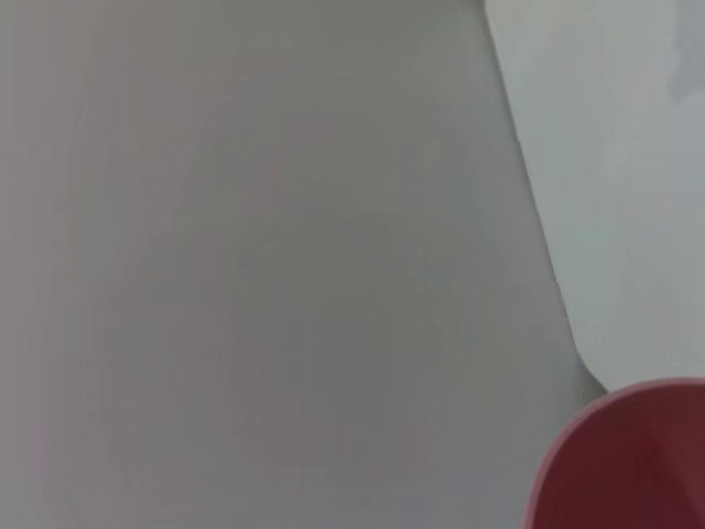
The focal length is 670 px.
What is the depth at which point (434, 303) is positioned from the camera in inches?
18.17

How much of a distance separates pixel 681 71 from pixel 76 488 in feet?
1.342

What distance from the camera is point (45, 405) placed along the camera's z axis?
0.354 meters

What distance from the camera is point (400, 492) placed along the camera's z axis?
15.11 inches

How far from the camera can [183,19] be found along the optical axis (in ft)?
1.754

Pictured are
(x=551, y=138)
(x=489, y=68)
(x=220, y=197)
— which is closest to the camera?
(x=220, y=197)

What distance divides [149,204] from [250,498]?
0.197 m

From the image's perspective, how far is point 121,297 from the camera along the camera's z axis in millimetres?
397

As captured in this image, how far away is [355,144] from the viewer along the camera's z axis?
519mm

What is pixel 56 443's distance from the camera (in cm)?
34.6

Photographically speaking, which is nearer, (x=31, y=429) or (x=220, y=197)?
(x=31, y=429)

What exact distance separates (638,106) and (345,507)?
309 mm

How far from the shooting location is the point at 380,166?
20.29 inches

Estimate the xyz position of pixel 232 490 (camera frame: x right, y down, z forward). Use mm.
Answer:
(-59, 118, 357)

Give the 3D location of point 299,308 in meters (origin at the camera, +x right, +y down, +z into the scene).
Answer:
(-0.029, 0.026, 0.427)

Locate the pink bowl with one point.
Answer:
(627, 462)

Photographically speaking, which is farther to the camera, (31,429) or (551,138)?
(551,138)

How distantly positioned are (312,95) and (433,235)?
15.0cm
